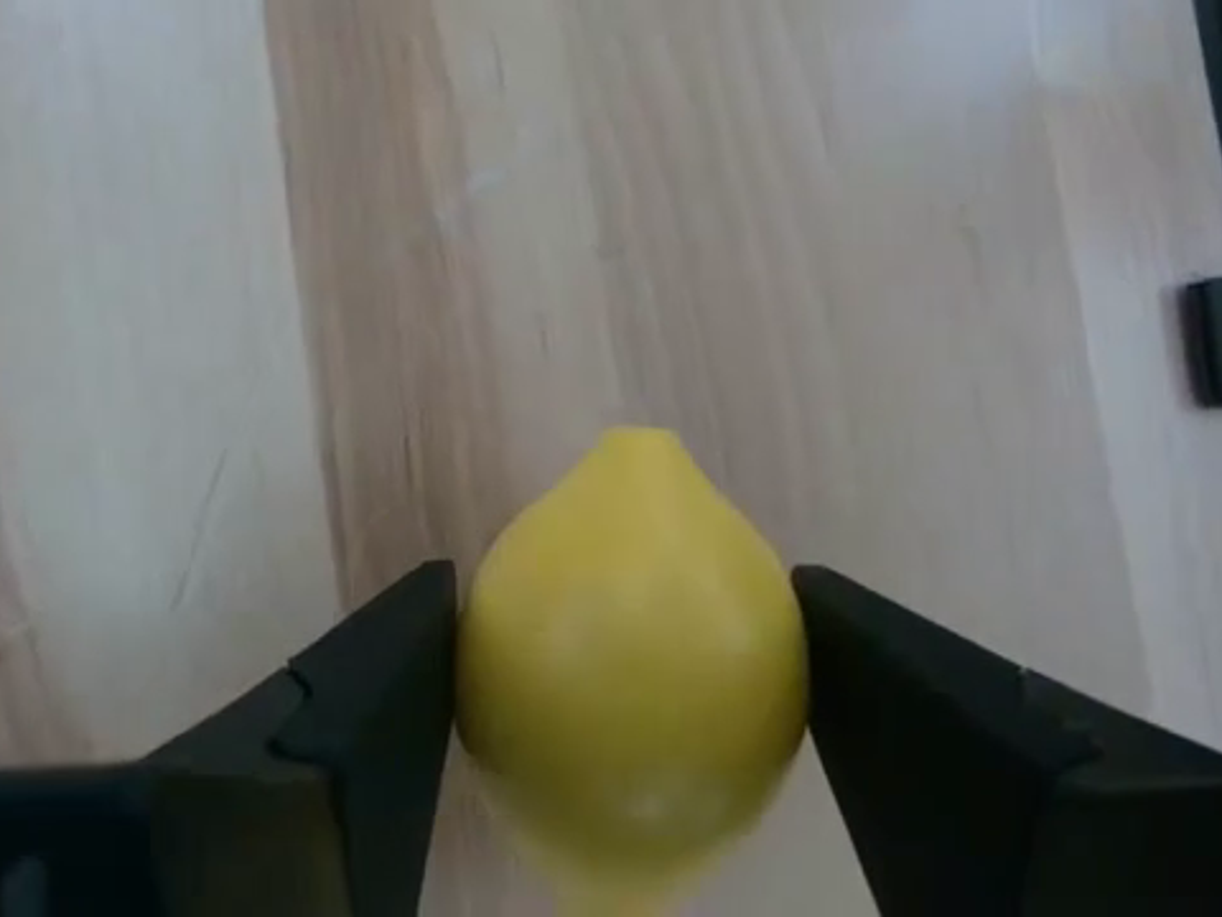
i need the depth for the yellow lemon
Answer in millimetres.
85 mm
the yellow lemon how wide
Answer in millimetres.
41 mm
